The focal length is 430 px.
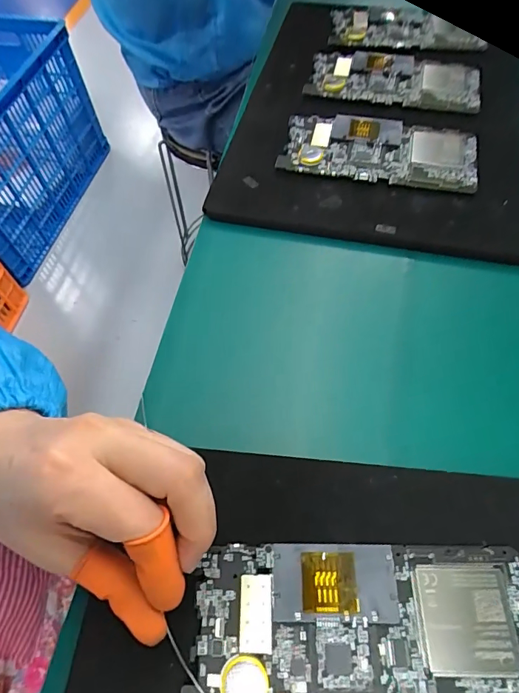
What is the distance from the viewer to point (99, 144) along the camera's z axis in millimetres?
1375

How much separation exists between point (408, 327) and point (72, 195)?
130.1cm

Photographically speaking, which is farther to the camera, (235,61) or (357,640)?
(235,61)

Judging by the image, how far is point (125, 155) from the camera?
1.617m

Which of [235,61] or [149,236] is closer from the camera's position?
[235,61]

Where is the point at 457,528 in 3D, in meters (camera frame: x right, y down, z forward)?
(0.097, 0.089, 0.210)

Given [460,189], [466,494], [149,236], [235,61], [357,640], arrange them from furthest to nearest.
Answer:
[149,236]
[235,61]
[460,189]
[466,494]
[357,640]

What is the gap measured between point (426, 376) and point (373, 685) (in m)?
0.224

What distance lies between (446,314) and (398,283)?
0.044m

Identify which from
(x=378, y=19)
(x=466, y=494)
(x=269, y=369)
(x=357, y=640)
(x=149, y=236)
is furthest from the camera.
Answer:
(x=149, y=236)

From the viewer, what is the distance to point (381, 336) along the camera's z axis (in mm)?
348

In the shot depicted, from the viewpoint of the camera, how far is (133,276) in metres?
1.368

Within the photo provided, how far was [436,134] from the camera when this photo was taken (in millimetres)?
341

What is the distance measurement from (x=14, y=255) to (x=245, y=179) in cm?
109.9

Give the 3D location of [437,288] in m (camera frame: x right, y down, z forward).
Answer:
(0.133, -0.044, 0.321)

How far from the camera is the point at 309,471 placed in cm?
23.1

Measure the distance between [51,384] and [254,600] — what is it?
0.543ft

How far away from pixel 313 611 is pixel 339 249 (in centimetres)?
23.2

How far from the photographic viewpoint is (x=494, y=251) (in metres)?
0.304

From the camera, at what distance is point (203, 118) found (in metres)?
0.648

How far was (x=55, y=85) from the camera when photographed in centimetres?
126.4

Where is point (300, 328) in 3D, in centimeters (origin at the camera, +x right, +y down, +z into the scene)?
(3.4, -1.5, 35.7)

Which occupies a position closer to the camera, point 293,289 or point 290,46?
point 293,289
